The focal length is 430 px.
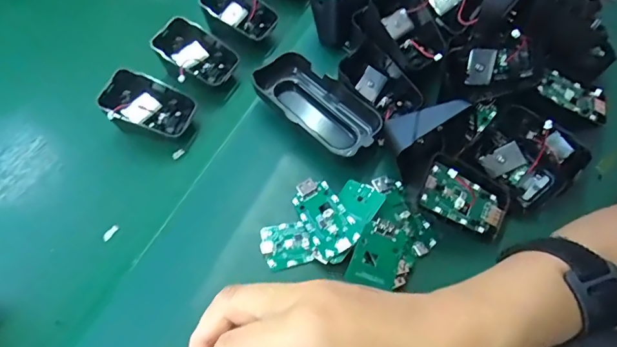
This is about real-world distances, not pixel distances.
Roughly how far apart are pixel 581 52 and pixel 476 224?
0.179 m

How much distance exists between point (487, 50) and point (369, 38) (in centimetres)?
9.2

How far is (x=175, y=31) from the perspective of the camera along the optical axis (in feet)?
1.246

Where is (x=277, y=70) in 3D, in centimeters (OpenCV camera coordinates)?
(-2.7, -8.8, 37.0)

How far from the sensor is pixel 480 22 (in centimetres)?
32.8

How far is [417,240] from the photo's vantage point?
0.308 m

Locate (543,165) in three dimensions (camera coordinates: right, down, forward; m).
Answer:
(0.173, -0.006, 0.317)

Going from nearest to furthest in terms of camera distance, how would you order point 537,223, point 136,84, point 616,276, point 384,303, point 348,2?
point 384,303 → point 616,276 → point 537,223 → point 136,84 → point 348,2

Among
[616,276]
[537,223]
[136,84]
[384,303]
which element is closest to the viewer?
[384,303]

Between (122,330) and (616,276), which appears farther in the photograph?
(122,330)

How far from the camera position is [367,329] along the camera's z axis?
0.615 ft

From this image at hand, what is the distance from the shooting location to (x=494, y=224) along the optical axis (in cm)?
30.2

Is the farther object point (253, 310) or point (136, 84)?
point (136, 84)

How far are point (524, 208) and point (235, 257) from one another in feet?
0.760

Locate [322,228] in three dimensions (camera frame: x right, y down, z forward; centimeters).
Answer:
(1.0, 3.9, 30.1)

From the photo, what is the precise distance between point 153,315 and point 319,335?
0.211 m

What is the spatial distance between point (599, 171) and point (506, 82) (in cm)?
10.4

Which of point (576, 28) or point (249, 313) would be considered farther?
point (576, 28)

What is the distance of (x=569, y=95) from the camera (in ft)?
1.131

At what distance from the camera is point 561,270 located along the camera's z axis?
9.08 inches

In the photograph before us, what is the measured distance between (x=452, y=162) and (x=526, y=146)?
67 mm

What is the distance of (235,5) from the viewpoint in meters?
0.418

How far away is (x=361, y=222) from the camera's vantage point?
29.6 centimetres
